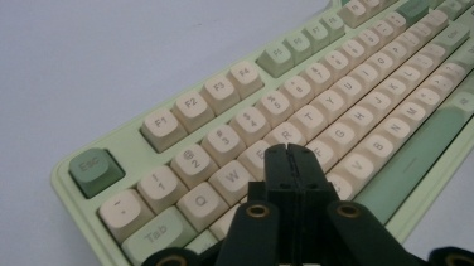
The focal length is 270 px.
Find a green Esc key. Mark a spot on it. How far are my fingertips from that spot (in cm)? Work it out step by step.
Where the fingertips would meet: pixel (280, 169), depth ~ 11.4 cm
Green Esc key: pixel (96, 172), depth ~ 12.4 cm
Ahead = object depth - fingertip depth = 12.4 - 11.4 = 1.0 cm
Right of the fingertips ~ -8.3 cm
Down from the fingertips ~ 0.2 cm
Straight-line distance = sqrt(ahead**2 + right**2 + down**2) = sqrt(1.0**2 + (-8.3)**2 + 0.2**2) = 8.4 cm
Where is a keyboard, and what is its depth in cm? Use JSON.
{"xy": [375, 87], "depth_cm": 18.2}
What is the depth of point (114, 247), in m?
0.116
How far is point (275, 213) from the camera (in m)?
0.067
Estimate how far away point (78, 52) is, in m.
0.222
